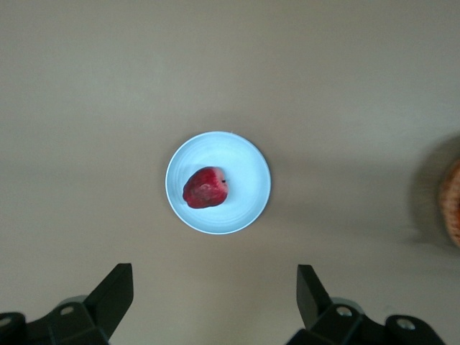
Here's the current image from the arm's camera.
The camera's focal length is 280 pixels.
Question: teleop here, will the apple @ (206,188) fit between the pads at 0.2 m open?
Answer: Yes

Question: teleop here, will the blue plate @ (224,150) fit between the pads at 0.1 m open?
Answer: No

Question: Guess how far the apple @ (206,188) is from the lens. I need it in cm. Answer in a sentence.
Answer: The range from the camera to the apple @ (206,188) is 48.9 cm.

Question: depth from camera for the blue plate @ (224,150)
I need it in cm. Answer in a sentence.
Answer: The camera is separated from the blue plate @ (224,150) by 53.5 cm.

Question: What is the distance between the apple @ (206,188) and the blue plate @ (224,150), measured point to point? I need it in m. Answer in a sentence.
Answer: The distance from the apple @ (206,188) to the blue plate @ (224,150) is 0.090 m.

